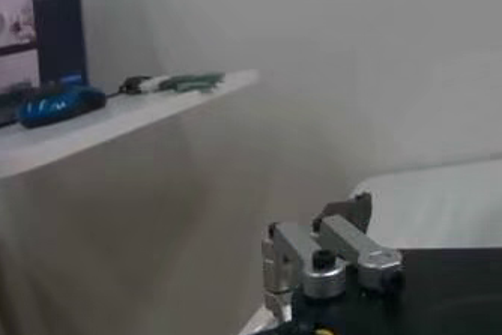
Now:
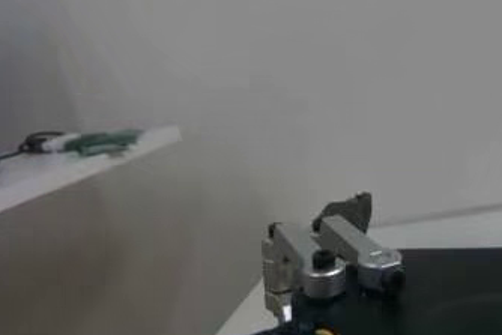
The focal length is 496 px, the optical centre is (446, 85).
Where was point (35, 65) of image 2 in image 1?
[126, 15]
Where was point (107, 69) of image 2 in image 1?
[189, 17]
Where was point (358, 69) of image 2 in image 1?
[423, 12]
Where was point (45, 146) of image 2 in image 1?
[142, 87]
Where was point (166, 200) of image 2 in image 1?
[246, 139]
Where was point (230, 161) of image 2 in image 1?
[304, 102]
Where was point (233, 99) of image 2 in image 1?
[305, 43]
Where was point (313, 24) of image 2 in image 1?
out of view
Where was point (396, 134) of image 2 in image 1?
[460, 75]
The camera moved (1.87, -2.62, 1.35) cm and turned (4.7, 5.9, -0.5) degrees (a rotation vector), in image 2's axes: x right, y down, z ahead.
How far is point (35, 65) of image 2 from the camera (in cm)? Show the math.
Match in image 1: (126, 15)
Lens distortion: too large to triangulate
Depth ≈ 73.5 cm
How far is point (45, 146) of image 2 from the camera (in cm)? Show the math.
Match in image 1: (142, 87)
Lens distortion: too large to triangulate
Depth ≈ 57.9 cm
